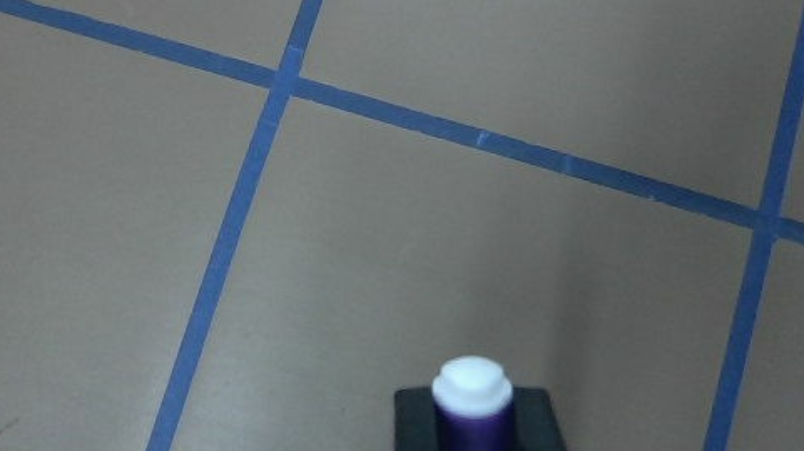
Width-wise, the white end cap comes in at 0.6 inches.
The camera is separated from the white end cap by 5.4 inches.
